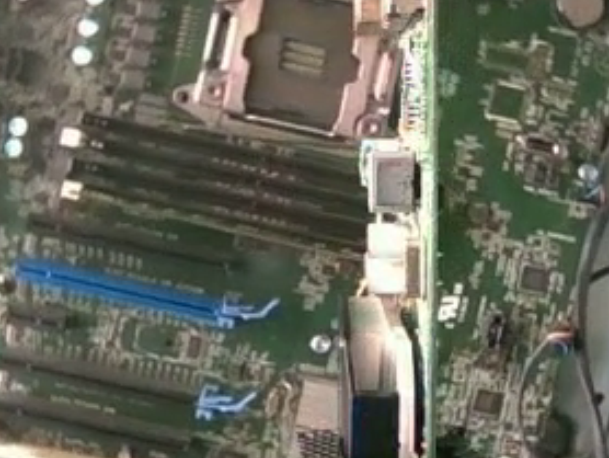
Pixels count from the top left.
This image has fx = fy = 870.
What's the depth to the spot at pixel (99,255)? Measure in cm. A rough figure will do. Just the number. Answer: 38
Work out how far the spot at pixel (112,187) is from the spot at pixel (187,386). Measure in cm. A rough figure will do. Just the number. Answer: 9
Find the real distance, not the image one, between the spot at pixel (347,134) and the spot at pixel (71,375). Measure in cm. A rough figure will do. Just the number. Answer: 16
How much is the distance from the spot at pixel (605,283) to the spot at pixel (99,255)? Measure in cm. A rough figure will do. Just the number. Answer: 23
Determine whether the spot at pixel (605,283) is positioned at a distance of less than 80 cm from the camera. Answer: yes
